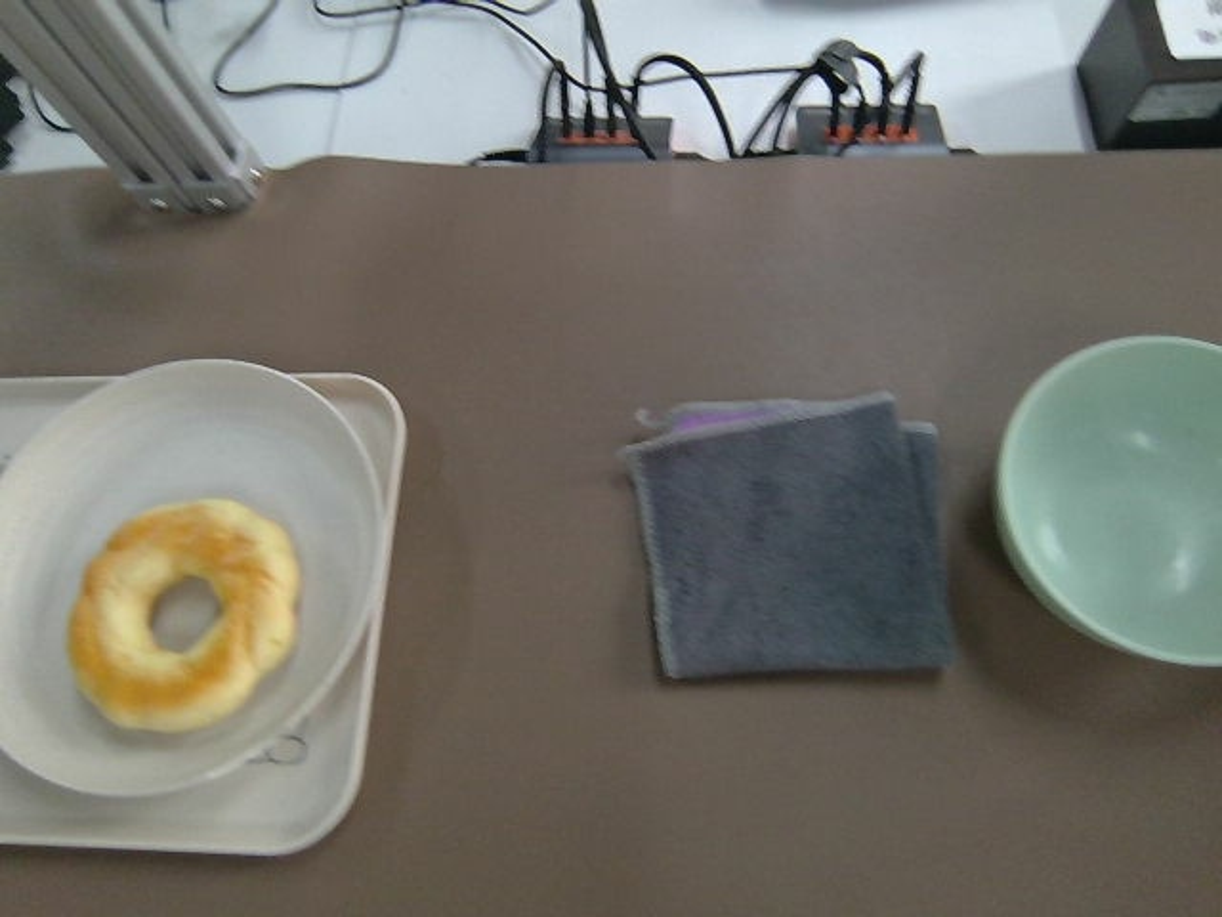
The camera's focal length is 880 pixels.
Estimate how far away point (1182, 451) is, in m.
0.38
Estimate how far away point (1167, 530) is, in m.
0.38
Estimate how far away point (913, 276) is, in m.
0.44
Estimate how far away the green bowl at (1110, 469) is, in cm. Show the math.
Physical span ≈ 12.1 cm
Edge pixels: (1109, 342), (1109, 642)
Span in the image = 642 - 342 = 300 px
Depth = focal length · physical span / span in the image = 880 · 12.1 / 300 = 35.5 cm
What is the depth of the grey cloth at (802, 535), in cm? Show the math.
Physical span ≈ 12.8 cm
Edge pixels: (647, 544), (936, 529)
Span in the image = √((936 - 647)² + (544 - 529)²) = 289 px
Depth = focal length · physical span / span in the image = 880 · 12.8 / 289 = 39.0 cm
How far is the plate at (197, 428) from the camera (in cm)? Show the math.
Physical span ≈ 19.3 cm
Edge pixels: (192, 362), (192, 784)
Span in the image = 784 - 362 = 422 px
Depth = focal length · physical span / span in the image = 880 · 19.3 / 422 = 40.2 cm
